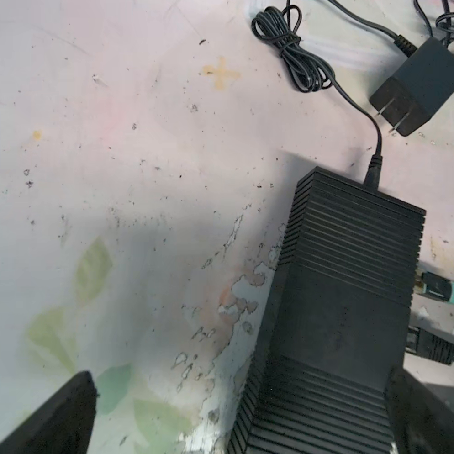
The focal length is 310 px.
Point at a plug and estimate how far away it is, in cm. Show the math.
Position in the image: (428, 78)
Edges: (398, 68), (440, 107)
Size in the image = sqrt((440 - 398)**2 + (107 - 68)**2) = 57 px
Real size ~ 3.4 cm
Depth = focal length * real size / size in the image = 310 * 3.4 / 57 = 18.5 cm
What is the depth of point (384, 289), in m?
0.155
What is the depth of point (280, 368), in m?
0.137
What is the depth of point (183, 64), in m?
0.197
